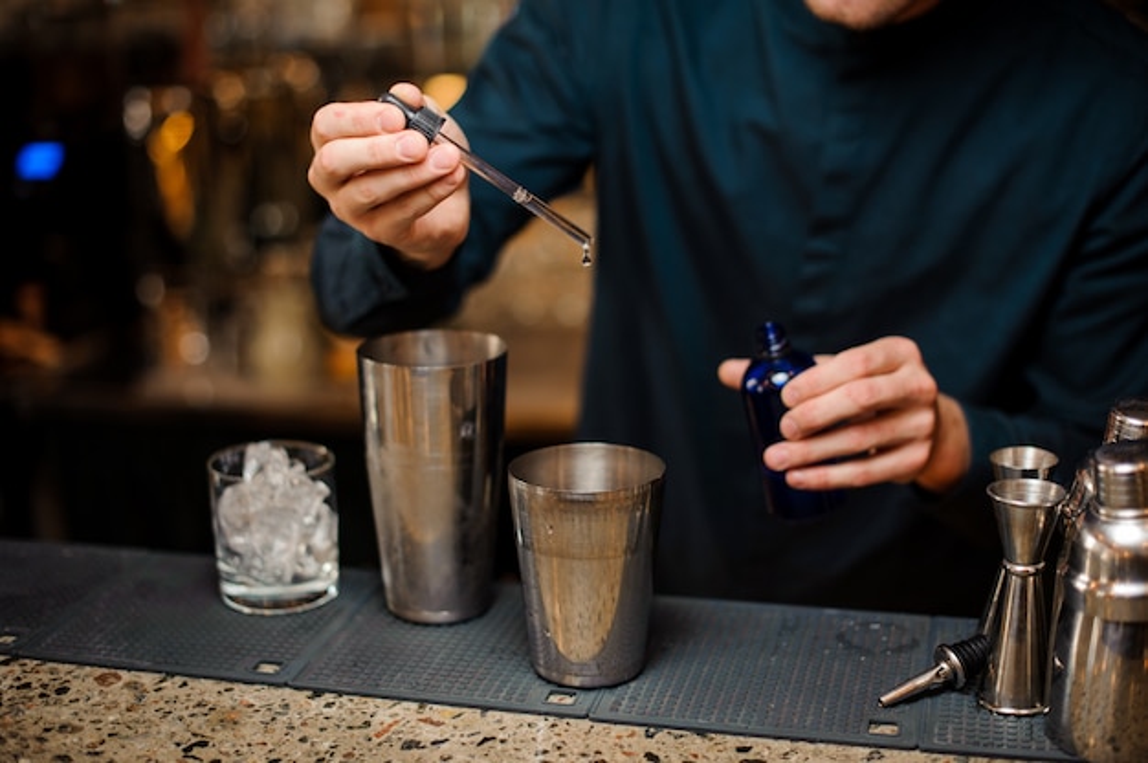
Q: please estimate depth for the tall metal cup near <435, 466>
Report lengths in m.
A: 1.30
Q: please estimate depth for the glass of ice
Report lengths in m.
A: 1.33
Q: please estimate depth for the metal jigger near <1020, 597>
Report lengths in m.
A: 1.21
